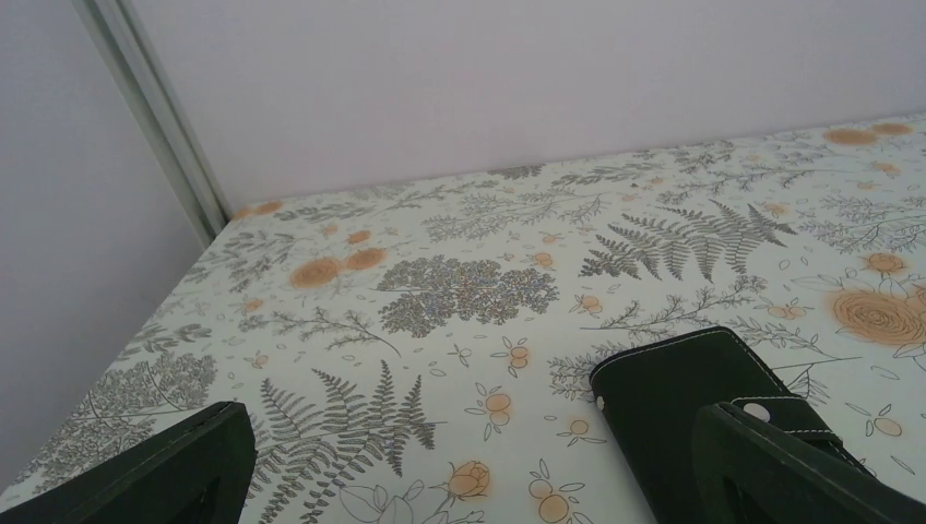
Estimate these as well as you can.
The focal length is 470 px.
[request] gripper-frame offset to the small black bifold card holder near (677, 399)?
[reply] Right: 0.091 meters, down: 0.072 meters, forward: 0.093 meters.
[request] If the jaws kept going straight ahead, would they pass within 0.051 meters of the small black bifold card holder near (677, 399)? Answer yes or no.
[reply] No.
